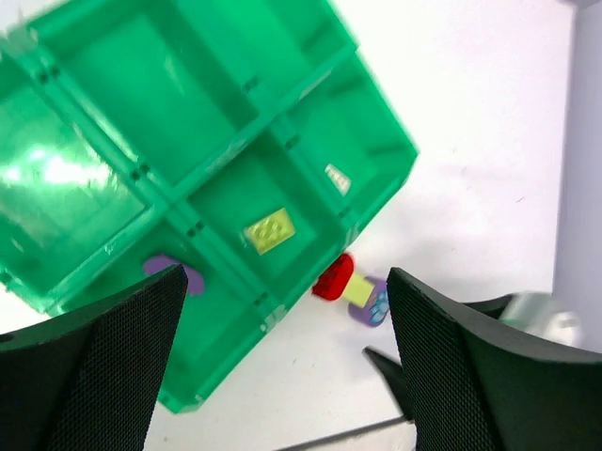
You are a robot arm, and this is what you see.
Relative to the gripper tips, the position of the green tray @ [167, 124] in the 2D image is higher.
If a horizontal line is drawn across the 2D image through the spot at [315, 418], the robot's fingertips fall above it.
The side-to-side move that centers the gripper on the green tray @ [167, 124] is 5.0 inches to the left.
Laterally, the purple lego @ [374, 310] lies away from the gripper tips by 3.9 inches to the right.
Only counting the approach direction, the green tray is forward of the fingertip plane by 9.0 inches.
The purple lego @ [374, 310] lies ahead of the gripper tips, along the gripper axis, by 5.3 inches.
